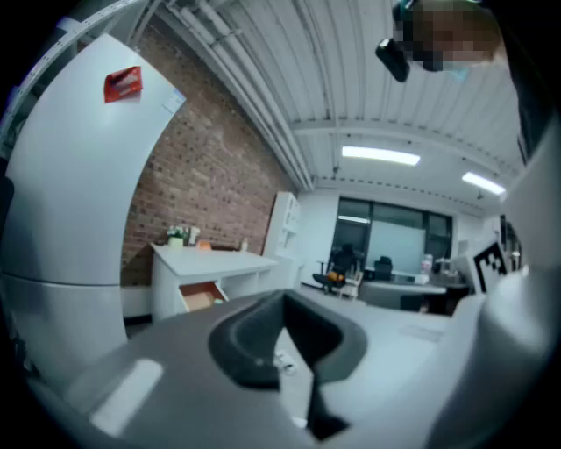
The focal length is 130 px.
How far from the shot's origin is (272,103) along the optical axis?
3.818ft

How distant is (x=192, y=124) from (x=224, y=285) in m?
1.68

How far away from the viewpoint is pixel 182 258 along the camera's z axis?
733 mm

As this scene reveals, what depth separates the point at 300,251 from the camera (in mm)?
3095

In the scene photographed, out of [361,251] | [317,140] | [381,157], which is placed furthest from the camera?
[361,251]

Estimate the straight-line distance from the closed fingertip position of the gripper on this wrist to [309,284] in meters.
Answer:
3.14

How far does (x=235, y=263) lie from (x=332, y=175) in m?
3.04

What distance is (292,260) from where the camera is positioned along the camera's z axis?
80.40 inches

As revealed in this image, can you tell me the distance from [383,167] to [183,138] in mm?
3252

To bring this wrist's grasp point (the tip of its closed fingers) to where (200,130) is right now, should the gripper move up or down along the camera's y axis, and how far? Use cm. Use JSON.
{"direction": "up", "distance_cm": 93.7}

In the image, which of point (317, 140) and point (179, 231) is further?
point (317, 140)

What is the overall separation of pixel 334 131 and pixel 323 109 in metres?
0.35

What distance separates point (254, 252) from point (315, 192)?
2194 millimetres

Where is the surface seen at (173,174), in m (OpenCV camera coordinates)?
(-0.873, -0.421, 0.860)

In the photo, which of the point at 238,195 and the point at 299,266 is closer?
the point at 238,195

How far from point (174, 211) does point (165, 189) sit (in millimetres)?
200

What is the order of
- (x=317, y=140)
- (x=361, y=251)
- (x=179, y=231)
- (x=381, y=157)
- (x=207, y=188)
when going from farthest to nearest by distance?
(x=361, y=251) > (x=317, y=140) > (x=381, y=157) > (x=207, y=188) > (x=179, y=231)

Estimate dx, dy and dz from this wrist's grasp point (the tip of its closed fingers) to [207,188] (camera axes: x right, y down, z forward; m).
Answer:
(-0.735, -0.428, 1.079)

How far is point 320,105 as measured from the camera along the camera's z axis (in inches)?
54.35

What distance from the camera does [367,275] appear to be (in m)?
2.83

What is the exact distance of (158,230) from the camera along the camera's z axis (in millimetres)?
830

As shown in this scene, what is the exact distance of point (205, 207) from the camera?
1212mm

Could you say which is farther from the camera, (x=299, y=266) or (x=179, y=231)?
(x=299, y=266)

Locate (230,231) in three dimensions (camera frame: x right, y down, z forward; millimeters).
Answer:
(-623, 67, 1571)

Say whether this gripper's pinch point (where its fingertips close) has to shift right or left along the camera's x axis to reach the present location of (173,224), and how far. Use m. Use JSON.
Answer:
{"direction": "left", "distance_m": 0.916}

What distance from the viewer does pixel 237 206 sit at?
5.330 ft

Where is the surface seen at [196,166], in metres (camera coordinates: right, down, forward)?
(-0.766, -0.546, 1.032)
